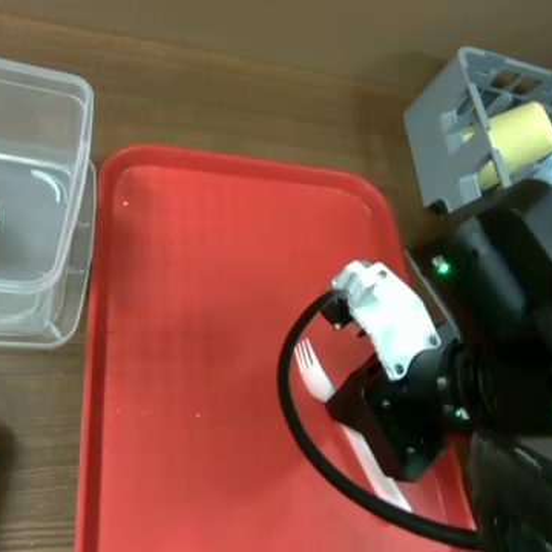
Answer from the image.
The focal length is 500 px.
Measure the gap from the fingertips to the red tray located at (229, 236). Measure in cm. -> 37.9
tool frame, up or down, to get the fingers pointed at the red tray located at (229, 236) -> down
